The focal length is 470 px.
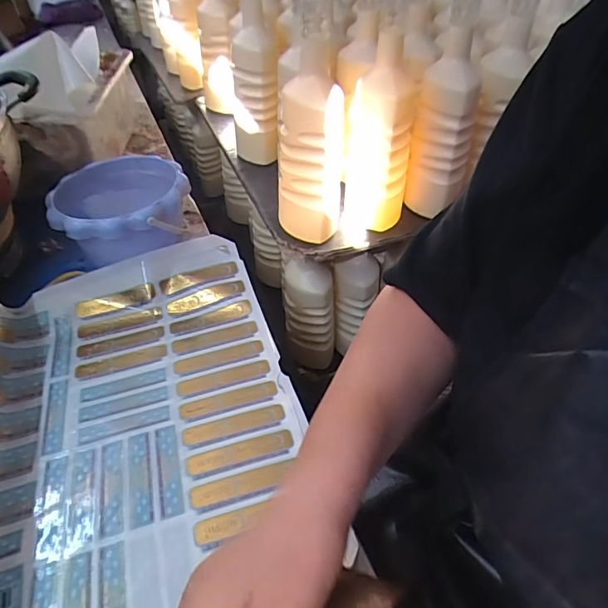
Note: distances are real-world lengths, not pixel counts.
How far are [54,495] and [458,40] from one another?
0.615 m

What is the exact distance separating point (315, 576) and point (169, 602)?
0.567 ft

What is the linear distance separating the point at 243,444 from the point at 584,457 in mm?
275

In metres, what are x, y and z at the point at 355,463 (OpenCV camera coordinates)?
(0.028, 0.087, 0.254)

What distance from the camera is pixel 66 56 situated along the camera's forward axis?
601 mm

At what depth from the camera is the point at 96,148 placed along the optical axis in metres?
0.702

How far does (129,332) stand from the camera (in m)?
0.525

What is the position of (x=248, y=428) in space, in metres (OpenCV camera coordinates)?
(-0.050, 0.113, 0.426)

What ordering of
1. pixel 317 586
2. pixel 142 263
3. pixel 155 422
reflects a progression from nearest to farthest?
pixel 317 586
pixel 155 422
pixel 142 263

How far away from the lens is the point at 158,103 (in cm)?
161.8

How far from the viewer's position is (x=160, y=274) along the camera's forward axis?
1.787ft

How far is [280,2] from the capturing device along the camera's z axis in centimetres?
82.5

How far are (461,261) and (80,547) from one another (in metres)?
0.354

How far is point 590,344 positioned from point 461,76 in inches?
16.37

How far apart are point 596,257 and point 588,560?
142mm

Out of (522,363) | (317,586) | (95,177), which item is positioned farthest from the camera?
(95,177)

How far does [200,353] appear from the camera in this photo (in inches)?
19.68

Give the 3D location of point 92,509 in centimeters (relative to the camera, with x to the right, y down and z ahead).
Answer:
(-17.2, 16.7, 38.0)

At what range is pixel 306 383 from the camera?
0.795 meters

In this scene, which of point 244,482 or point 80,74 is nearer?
point 244,482

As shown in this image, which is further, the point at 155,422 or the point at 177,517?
the point at 155,422

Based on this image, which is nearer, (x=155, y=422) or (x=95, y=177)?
(x=155, y=422)

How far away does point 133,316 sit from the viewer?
537 mm
